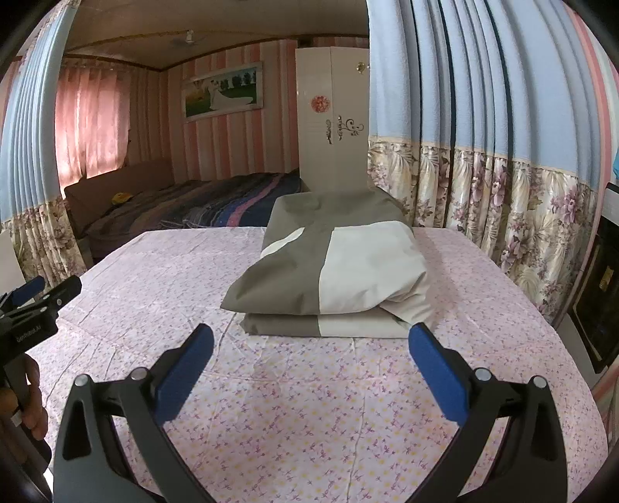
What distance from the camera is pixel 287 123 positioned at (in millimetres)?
2885

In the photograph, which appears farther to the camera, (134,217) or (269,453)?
(134,217)

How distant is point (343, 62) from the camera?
2019 mm

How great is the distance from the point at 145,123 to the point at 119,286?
141.36 inches

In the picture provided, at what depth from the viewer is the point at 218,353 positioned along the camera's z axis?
254 mm

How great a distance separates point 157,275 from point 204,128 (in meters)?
3.399

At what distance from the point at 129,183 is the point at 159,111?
55.96 inches

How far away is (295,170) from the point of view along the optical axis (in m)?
3.159

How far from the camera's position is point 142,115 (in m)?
2.408

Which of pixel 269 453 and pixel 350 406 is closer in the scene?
pixel 269 453

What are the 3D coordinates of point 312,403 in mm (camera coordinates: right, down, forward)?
(3, 144, 198)

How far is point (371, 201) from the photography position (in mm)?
478

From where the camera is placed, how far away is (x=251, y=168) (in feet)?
10.532

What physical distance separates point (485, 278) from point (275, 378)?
1.321ft

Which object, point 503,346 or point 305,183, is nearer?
point 503,346

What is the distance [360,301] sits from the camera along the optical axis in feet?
0.786

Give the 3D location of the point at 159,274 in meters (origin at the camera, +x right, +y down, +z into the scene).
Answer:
(-0.316, 0.042, 0.428)

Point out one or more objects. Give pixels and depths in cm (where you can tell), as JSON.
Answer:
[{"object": "dark cabinet", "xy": [600, 302]}, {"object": "pink floral bed sheet", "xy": [310, 406], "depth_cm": 19.4}]
